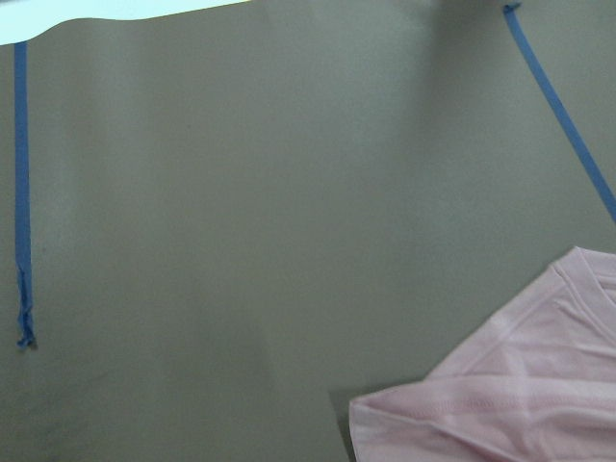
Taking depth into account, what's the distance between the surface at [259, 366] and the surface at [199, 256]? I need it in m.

0.082m

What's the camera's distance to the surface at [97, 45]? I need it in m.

0.361m

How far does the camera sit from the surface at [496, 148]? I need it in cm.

33.2cm

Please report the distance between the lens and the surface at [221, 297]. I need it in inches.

11.3in

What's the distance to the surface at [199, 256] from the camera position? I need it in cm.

29.6cm

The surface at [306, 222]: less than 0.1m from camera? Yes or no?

no

